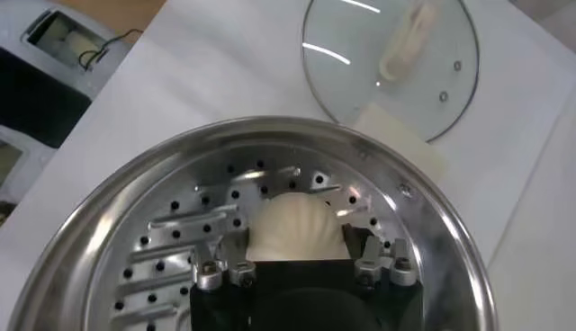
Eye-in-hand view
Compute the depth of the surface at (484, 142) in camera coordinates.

46.1 centimeters

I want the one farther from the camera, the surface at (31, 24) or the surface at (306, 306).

the surface at (31, 24)

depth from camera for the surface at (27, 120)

74.2 centimeters

